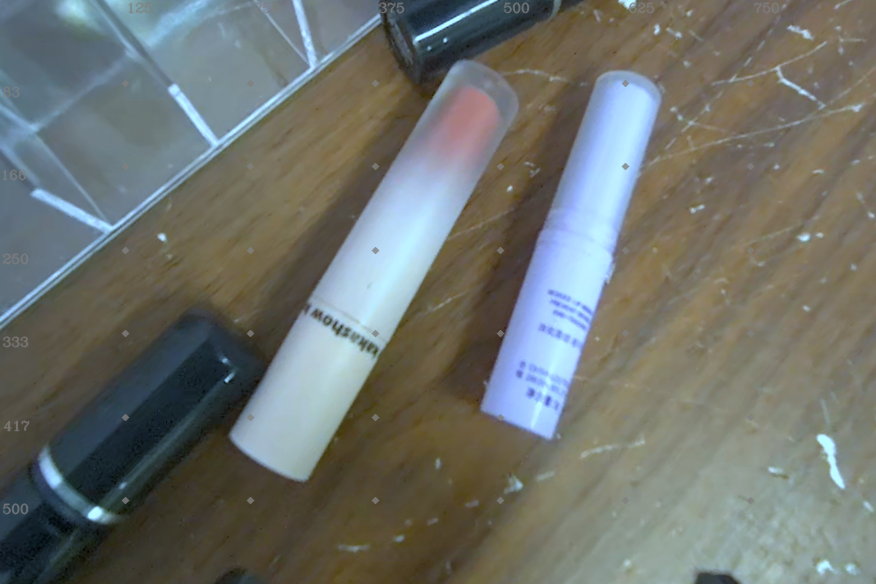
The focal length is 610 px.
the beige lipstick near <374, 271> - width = 2 centimeters.
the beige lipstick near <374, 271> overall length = 9 centimeters.
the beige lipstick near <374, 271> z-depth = 13 centimeters.
